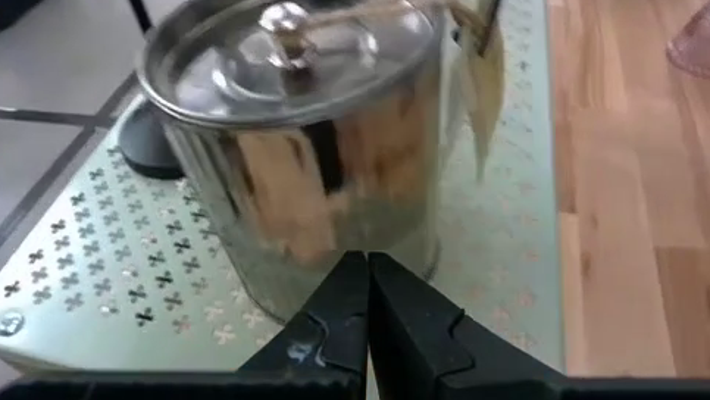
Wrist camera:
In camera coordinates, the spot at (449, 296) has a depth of 0.168 metres.
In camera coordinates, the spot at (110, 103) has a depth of 1.967 metres.
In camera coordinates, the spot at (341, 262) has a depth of 0.099 metres.
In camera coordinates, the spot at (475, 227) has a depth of 0.186 metres.
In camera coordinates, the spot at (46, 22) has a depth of 2.583 metres.
